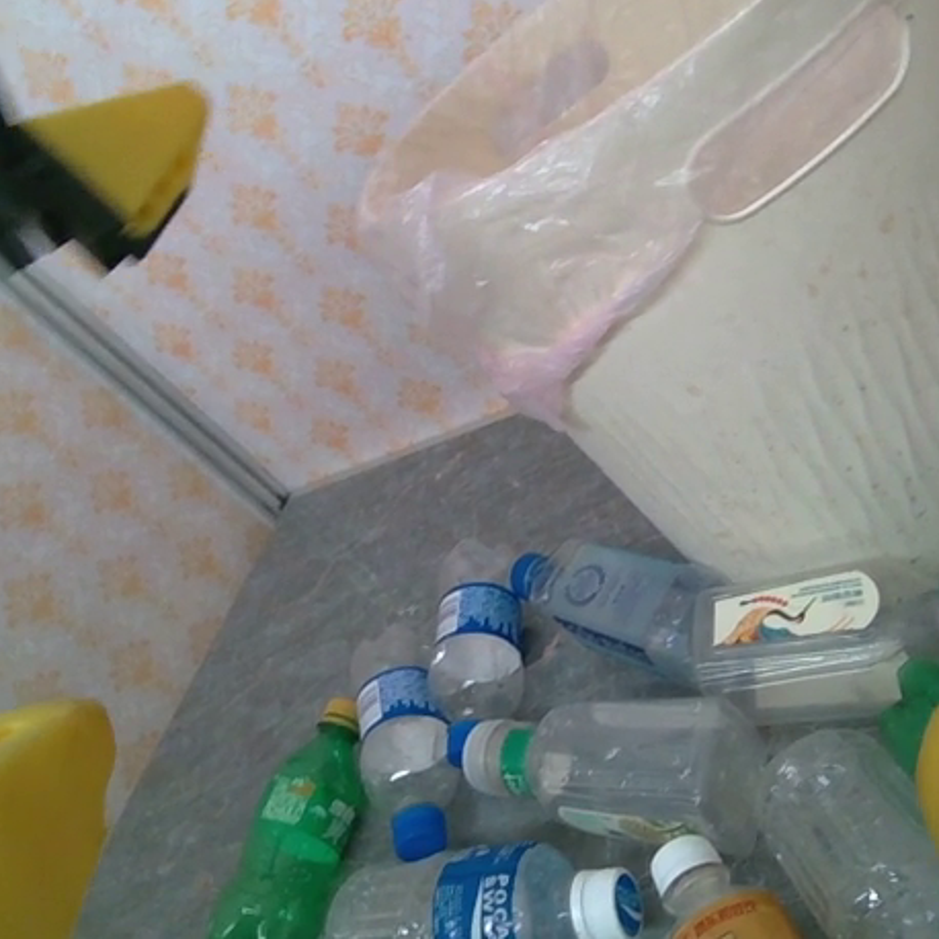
Relative to the white cap near (x=679, y=855), tell me if the white-labelled bottle near (x=478, y=671) is right or left in the image. Answer: Left.
Is 60 cm forward too short, in the sense that the gripper's fingertips would stop short of the white-labelled bottle near (x=478, y=671)? Answer: No.
Is the gripper's fingertip position short of the white cap near (x=679, y=855) after moving 32 cm forward? Answer: No.
